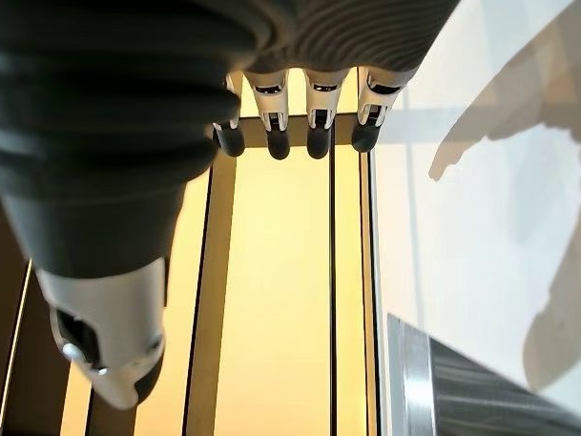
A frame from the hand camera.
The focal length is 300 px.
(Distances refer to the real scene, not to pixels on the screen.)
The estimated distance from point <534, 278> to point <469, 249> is 54 millimetres.
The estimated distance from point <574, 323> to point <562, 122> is 67 millimetres.
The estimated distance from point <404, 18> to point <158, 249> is 76 millimetres.
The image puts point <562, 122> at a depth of 107 millimetres.
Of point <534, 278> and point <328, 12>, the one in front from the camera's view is point <328, 12>.
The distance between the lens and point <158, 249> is 62 millimetres.
